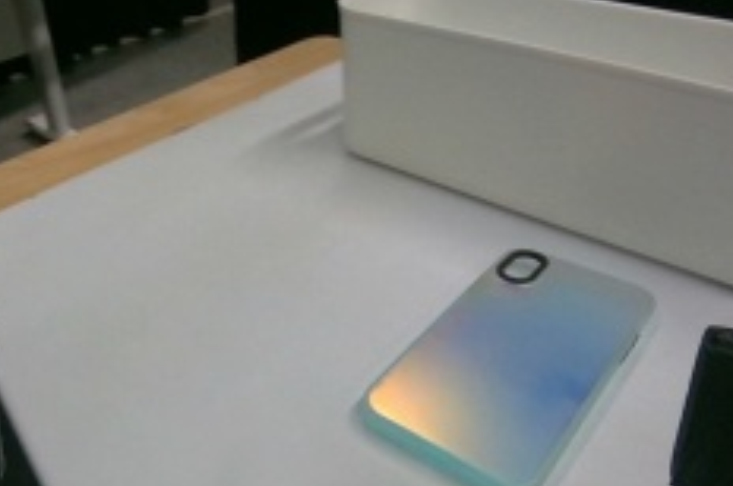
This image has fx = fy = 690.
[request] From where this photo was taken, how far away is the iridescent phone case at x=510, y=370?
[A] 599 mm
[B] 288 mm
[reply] [B]
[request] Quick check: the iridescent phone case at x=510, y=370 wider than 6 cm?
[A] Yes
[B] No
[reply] [A]
